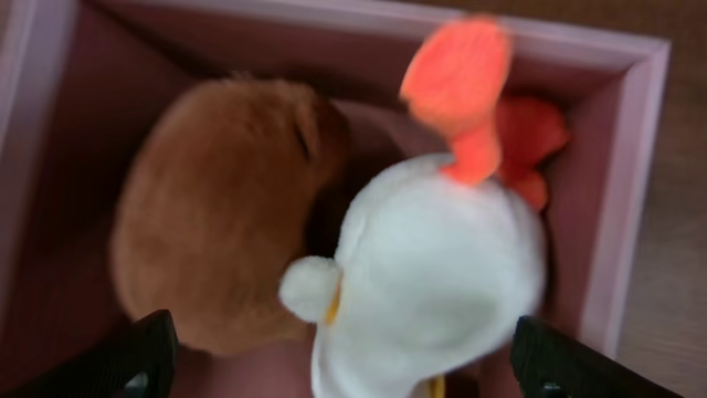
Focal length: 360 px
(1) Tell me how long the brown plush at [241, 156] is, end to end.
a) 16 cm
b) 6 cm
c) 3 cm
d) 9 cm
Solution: d
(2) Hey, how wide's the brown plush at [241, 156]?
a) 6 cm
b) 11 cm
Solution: a
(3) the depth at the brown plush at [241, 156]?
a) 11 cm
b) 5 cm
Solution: a
